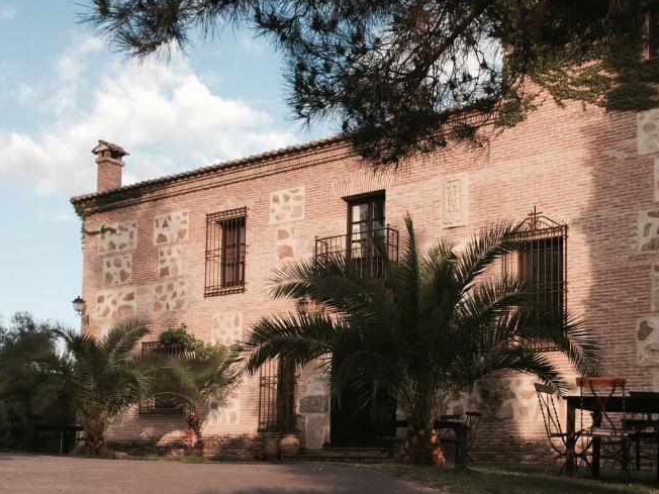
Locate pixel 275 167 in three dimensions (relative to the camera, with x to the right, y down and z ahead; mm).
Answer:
(-935, -1387, 17717)

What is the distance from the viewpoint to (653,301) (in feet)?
41.2

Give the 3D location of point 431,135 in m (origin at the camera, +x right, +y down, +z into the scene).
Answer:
(0.75, -0.82, 7.46)

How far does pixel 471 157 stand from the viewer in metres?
14.8

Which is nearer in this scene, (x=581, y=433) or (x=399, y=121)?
(x=399, y=121)

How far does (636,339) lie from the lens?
12.6 meters

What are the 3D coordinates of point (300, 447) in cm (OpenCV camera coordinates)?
(-46, 319, 1620)

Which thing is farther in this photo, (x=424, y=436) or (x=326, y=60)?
(x=424, y=436)

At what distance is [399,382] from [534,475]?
2.11 m

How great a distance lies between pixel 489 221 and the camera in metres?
14.5

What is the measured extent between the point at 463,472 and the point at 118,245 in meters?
12.0

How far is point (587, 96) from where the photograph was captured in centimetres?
1362

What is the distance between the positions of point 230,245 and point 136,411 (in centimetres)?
365

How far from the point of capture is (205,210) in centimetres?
1881

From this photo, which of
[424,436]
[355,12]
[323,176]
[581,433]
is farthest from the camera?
[323,176]

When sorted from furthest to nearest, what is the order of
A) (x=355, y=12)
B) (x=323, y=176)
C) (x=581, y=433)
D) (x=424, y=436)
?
(x=323, y=176) > (x=424, y=436) > (x=581, y=433) > (x=355, y=12)

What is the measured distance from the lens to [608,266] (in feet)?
42.8

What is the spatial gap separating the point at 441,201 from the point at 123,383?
20.9 feet

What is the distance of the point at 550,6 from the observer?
22.7 ft

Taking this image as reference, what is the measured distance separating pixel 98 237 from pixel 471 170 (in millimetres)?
8991

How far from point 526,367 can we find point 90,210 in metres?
11.9

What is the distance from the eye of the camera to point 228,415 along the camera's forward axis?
17619mm
